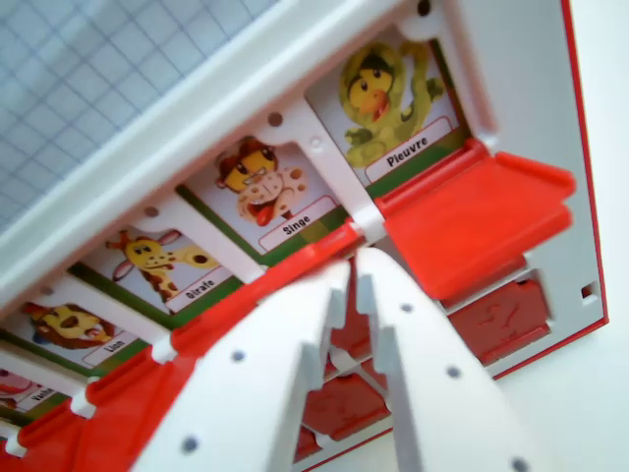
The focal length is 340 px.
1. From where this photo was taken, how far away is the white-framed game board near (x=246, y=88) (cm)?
5.6 centimeters
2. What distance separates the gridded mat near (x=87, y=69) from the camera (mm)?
53 millimeters
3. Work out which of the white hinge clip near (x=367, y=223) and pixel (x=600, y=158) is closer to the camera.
The white hinge clip near (x=367, y=223)
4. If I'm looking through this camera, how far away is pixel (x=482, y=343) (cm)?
11.1 centimeters
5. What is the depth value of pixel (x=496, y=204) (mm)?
61 millimeters
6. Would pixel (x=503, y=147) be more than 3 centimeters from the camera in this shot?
Yes
